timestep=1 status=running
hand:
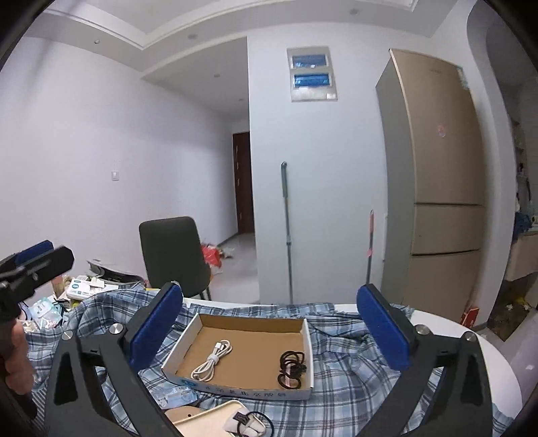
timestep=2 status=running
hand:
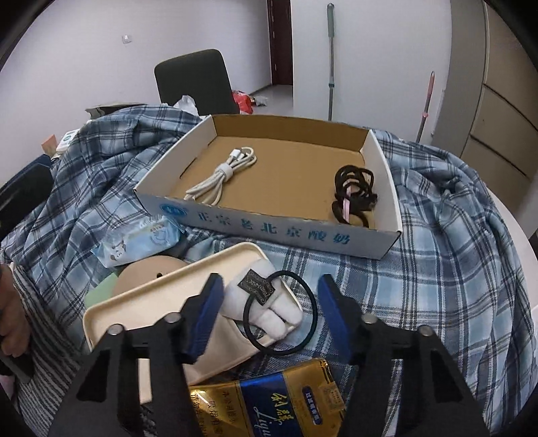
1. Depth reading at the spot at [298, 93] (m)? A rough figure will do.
around 1.1 metres
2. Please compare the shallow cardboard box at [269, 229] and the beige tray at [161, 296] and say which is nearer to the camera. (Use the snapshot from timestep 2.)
the beige tray
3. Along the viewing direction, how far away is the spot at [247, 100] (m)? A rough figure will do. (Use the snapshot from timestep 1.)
around 3.0 metres
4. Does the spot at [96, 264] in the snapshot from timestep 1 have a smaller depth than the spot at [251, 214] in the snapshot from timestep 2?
no
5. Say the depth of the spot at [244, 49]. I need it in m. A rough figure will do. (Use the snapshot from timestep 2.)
around 2.3 metres
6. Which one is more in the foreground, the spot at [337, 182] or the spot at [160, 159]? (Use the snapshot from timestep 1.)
the spot at [337, 182]
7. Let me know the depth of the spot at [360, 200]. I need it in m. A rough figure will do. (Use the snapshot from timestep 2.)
around 0.2 metres
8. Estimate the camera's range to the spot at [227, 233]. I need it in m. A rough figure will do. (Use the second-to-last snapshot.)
around 4.0 metres
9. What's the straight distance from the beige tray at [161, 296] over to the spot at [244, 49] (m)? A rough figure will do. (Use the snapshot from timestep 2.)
around 3.5 metres
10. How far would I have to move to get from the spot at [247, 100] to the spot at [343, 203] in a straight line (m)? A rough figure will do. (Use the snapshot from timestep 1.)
around 2.7 metres
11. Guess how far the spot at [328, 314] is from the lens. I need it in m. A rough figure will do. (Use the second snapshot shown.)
around 0.1 metres
